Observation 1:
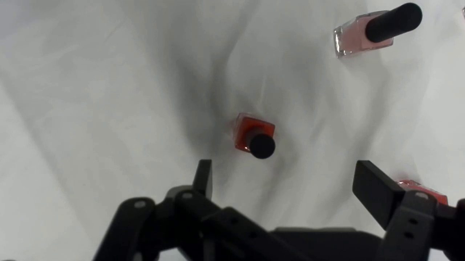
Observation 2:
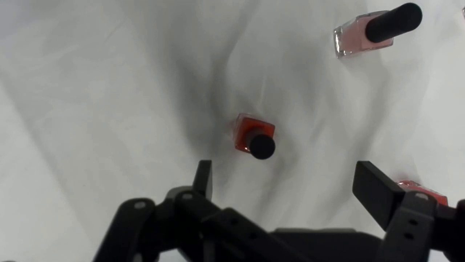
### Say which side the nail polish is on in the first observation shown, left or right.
right

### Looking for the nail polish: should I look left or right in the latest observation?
right

